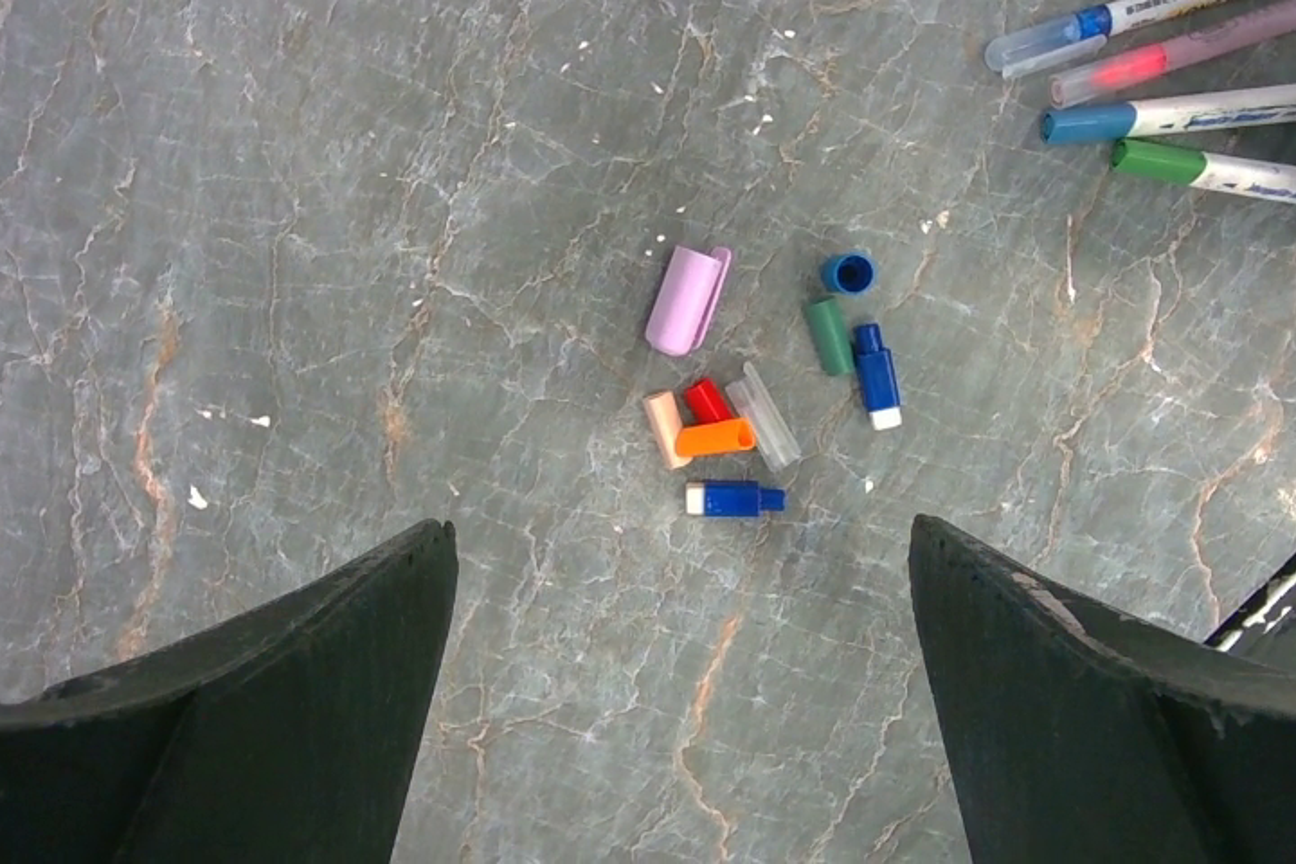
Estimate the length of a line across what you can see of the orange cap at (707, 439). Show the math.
Physical size ≈ 3.1 cm
Opposite edges: (676, 444), (753, 433)
Apparent size = sqrt((753 - 676)^2 + (444 - 433)^2) = 78 px
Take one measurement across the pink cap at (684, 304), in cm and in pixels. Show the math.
Physical size ≈ 3.9 cm
Opposite edges: (668, 353), (702, 254)
Apparent size = sqrt((702 - 668)^2 + (353 - 254)^2) = 105 px
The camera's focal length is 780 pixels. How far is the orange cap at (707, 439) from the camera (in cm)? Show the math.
Depth = focal length * physical size / apparent size = 780 * 3.1 / 78 = 31.0 cm
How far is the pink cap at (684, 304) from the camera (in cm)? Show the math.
Depth = focal length * physical size / apparent size = 780 * 3.9 / 105 = 29.0 cm
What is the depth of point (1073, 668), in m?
0.08
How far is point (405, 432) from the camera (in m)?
0.33
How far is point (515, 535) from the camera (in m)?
0.33
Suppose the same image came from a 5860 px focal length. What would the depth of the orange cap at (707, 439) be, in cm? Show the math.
Depth = focal length * physical size / apparent size = 5860 * 3.1 / 78 = 232.9 cm
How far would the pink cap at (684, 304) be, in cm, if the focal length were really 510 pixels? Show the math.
Depth = focal length * physical size / apparent size = 510 * 3.9 / 105 = 18.9 cm
